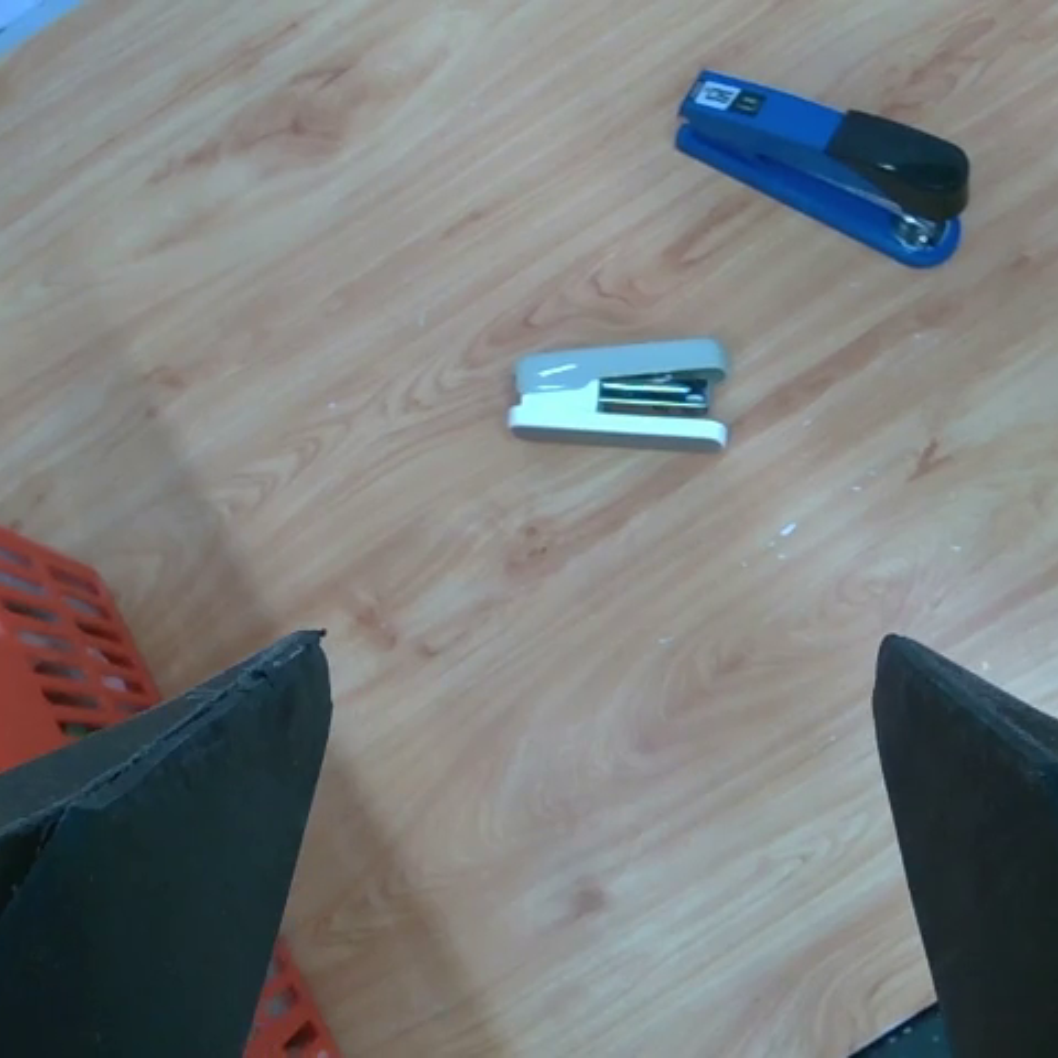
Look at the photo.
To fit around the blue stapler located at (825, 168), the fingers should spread fifty-four millimetres.
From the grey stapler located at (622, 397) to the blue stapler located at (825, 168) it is one hundred forty-five millimetres.
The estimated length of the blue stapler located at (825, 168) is one hundred forty-six millimetres.
